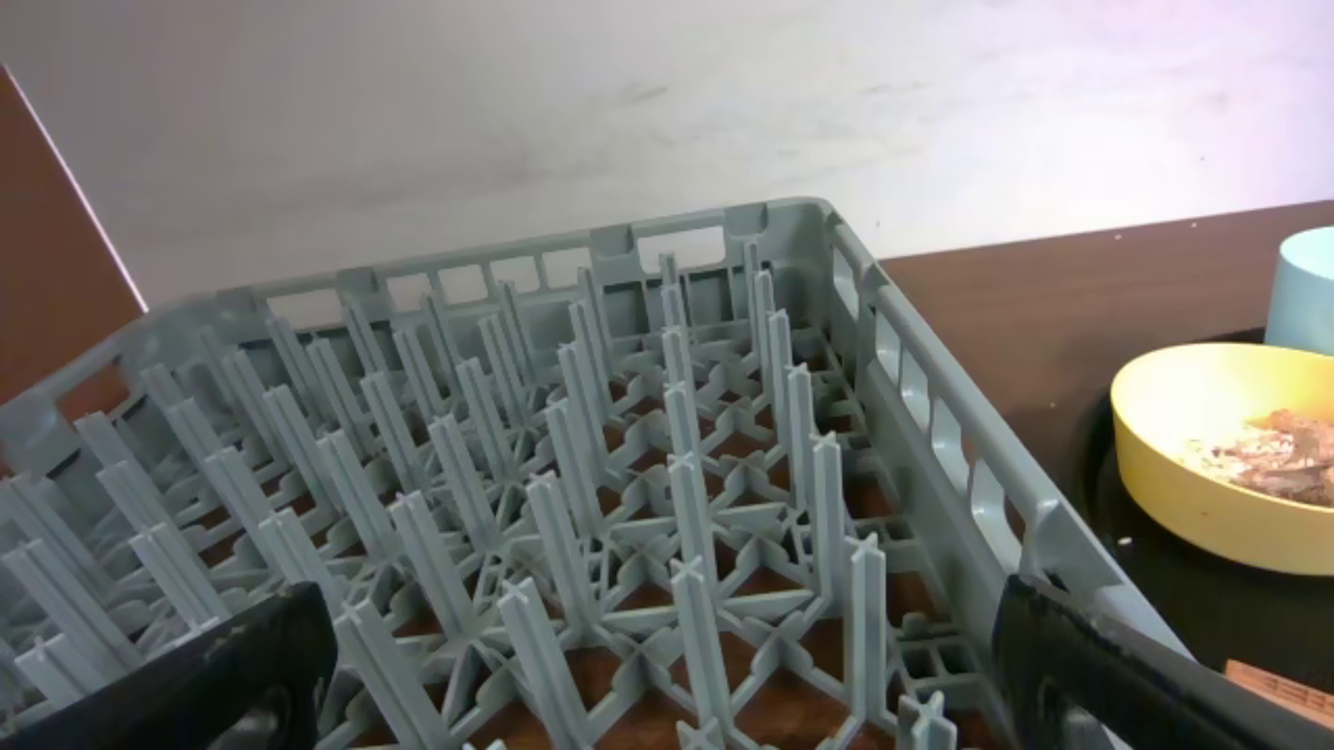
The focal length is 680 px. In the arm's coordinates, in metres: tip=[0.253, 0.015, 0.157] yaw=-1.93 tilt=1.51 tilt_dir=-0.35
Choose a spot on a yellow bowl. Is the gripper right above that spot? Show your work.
Yellow bowl: pixel (1193, 388)
Going straight down, the gripper lands: below the picture
Gap right in the picture ~ 0.237 m
Gap up in the picture ~ 0.214 m
Picture right, in the arm's axes = (cos(yaw), sin(yaw)) = (cos(-1.93), sin(-1.93)) = (-0.352, -0.936)
Picture up, in the arm's axes = (-sin(yaw), cos(yaw)) = (0.936, -0.352)
Move = gap right * picture right + gap up * picture up = 0.237 * (-0.352, -0.936) + 0.214 * (0.936, -0.352) = (0.117, -0.297) m
Goal = tip + move = (0.253, 0.015) + (0.117, -0.297) = (0.370, -0.282) m
Length of the move = sqrt(0.117**2 + (-0.297)**2) = 0.319 m
Lined up (within 0.02 m)? 0.319 >= 0.02, so no
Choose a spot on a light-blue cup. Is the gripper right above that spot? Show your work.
Light-blue cup: pixel (1299, 330)
Going straight down, the gripper lands: below the picture
Gap right in the picture ~ 0.290 m
Gap up in the picture ~ 0.227 m
Picture right, in the arm's axes = (cos(yaw), sin(yaw)) = (cos(-1.93), sin(-1.93)) = (-0.352, -0.936)
Picture up, in the arm's axes = (-sin(yaw), cos(yaw)) = (0.936, -0.352)
Move = gap right * picture right + gap up * picture up = 0.290 * (-0.352, -0.936) + 0.227 * (0.936, -0.352) = (0.110, -0.351) m
Goal = tip + move = (0.253, 0.015) + (0.110, -0.351) = (0.363, -0.336) m
Length of the move = sqrt(0.110**2 + (-0.351)**2) = 0.368 m
Lined up (within 0.02 m)? 0.368 >= 0.02, so no
